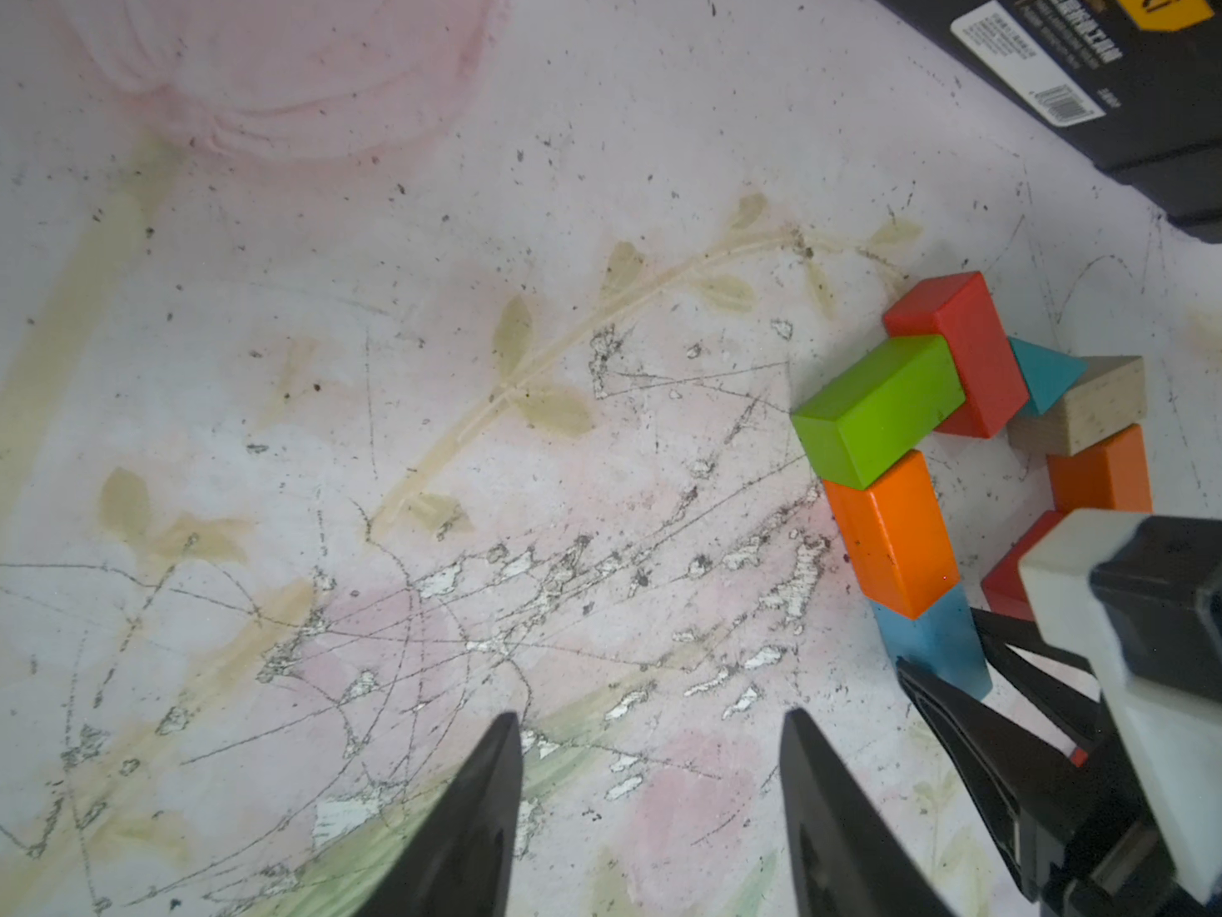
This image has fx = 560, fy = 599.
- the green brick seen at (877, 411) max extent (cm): 6.8
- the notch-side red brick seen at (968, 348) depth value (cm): 22.5
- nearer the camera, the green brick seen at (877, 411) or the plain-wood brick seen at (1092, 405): green brick
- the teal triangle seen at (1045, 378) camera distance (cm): 24.4
